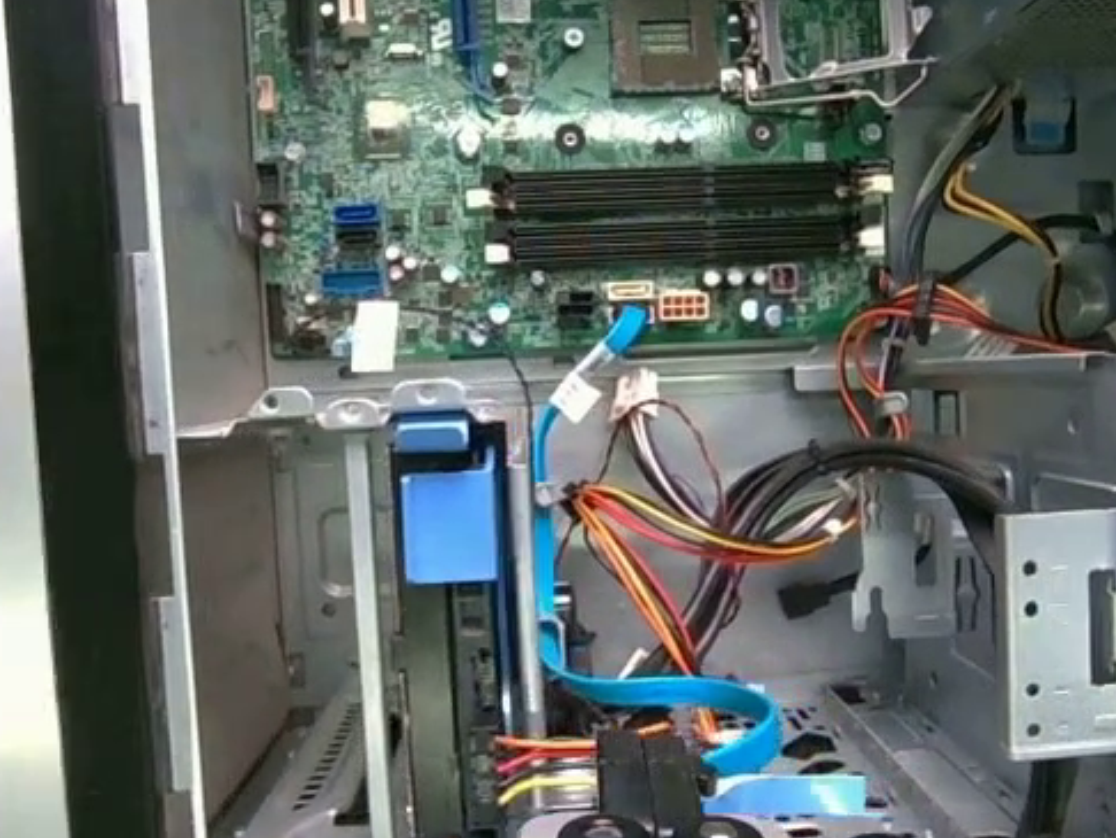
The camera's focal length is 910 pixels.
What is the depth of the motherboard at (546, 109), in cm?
35.0
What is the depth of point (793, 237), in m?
0.352
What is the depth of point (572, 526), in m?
0.357
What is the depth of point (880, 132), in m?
0.355
